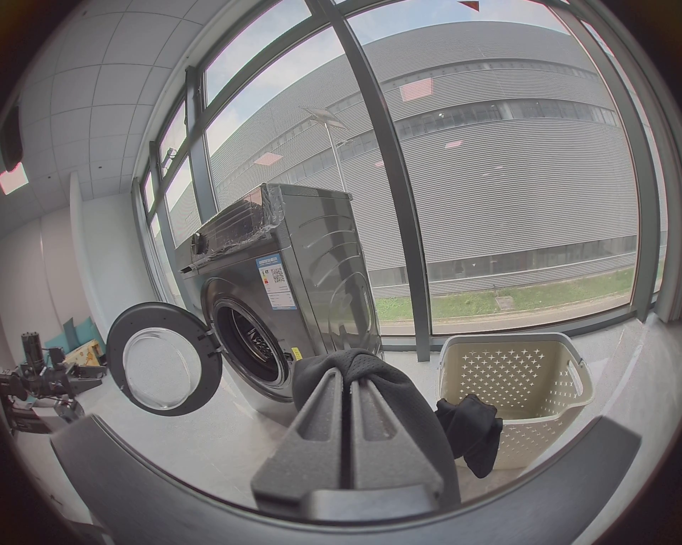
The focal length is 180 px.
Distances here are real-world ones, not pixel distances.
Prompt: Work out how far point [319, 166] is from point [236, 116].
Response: about 953 millimetres

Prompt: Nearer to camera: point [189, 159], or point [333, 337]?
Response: point [333, 337]

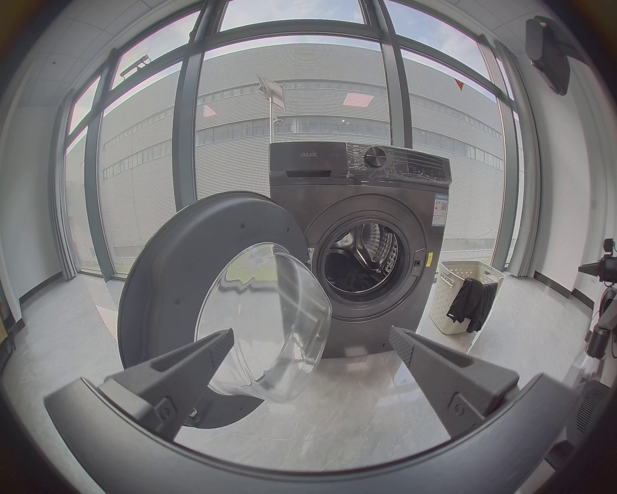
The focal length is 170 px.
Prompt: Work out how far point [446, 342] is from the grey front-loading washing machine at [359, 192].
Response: about 911 millimetres

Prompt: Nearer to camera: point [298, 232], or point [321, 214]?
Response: point [298, 232]

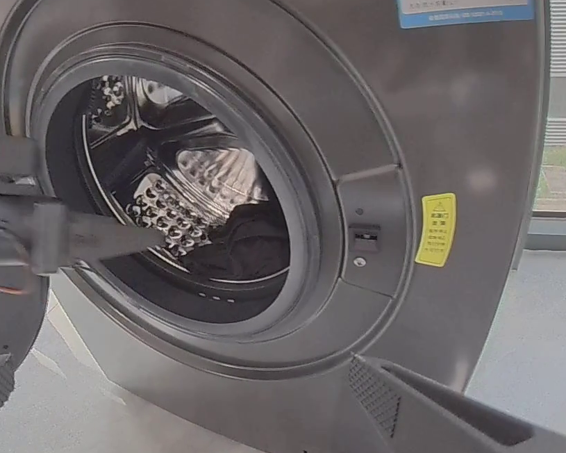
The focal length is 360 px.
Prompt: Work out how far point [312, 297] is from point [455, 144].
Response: about 171 millimetres

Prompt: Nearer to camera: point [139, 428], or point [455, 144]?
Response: point [455, 144]

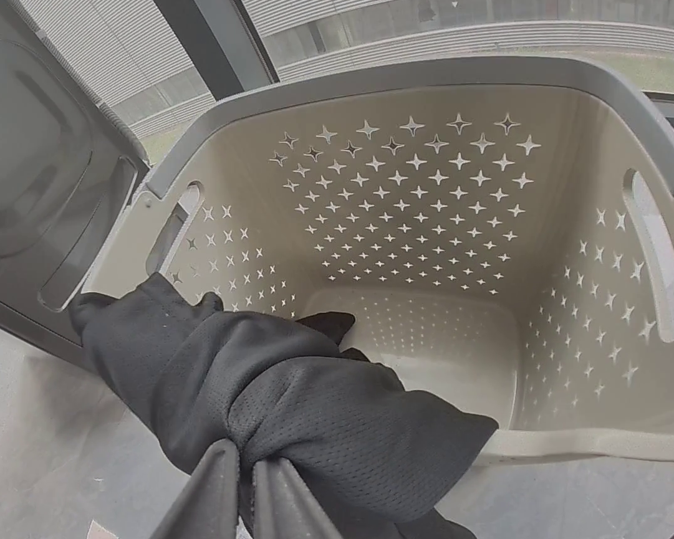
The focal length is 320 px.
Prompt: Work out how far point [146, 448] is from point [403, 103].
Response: about 630 millimetres

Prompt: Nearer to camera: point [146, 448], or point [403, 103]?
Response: point [403, 103]

